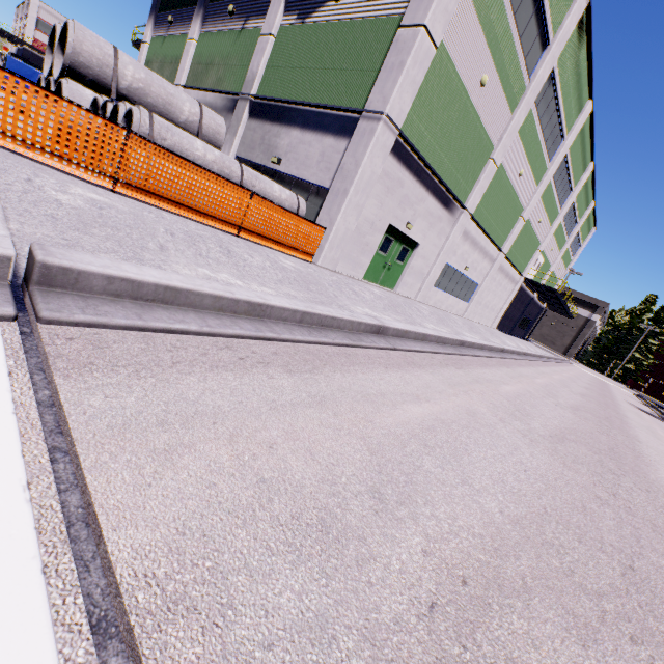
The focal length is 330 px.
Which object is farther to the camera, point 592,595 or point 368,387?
point 368,387

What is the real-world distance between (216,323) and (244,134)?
15503 mm

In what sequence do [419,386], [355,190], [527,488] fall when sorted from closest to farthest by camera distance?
[527,488], [419,386], [355,190]

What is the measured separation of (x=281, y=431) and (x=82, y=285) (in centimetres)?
182

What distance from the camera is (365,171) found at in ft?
35.7

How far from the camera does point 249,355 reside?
2.94 metres

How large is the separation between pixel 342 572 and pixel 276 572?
0.30 meters

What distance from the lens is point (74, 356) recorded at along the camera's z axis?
191 cm

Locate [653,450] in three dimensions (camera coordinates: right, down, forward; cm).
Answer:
(763, 282, 789)

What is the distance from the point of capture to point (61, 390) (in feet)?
5.36

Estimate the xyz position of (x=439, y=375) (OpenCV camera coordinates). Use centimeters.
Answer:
(174, 70, 538)

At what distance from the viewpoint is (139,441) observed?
5.12 feet

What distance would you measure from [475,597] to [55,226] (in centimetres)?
578

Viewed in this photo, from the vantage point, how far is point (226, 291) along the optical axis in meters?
3.38

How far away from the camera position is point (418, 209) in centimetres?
1419

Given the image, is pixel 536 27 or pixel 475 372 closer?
pixel 475 372

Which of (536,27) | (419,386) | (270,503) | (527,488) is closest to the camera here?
(270,503)

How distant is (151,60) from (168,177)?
23.1 m

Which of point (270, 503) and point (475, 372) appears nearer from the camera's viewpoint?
point (270, 503)

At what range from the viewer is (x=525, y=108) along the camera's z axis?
613 inches

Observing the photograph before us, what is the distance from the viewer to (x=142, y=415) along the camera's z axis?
5.65 feet

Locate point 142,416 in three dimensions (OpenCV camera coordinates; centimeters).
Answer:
(-98, 44, 171)

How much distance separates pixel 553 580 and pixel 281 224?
956 centimetres
